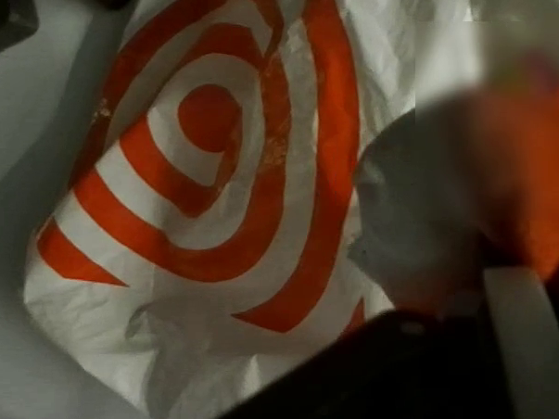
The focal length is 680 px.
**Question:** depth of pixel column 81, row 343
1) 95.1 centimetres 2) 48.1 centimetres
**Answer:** 2

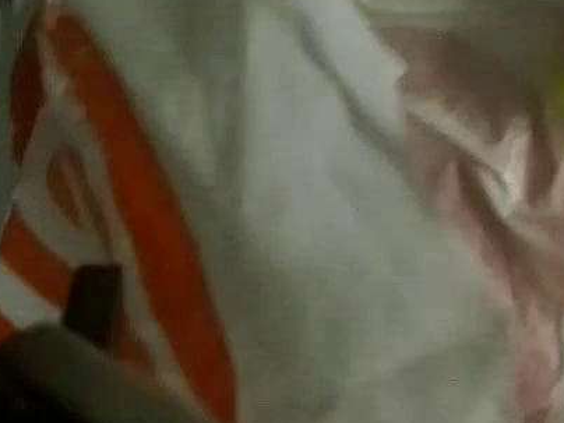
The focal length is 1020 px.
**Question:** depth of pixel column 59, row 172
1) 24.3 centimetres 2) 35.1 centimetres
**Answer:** 2

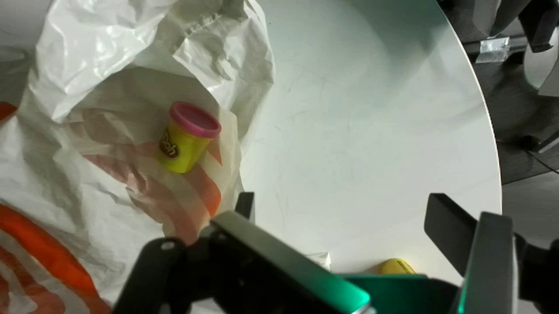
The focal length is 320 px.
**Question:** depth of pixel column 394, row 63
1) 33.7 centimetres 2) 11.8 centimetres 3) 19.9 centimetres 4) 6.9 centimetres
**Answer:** 1

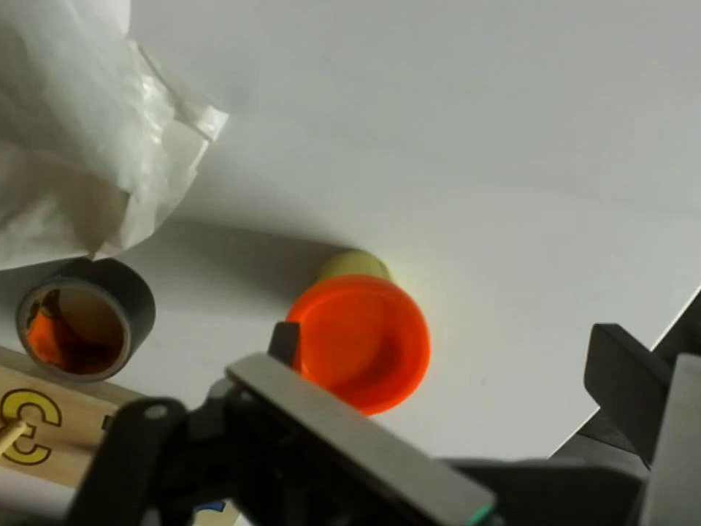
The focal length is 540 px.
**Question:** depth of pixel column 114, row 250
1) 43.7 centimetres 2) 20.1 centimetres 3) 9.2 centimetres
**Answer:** 2

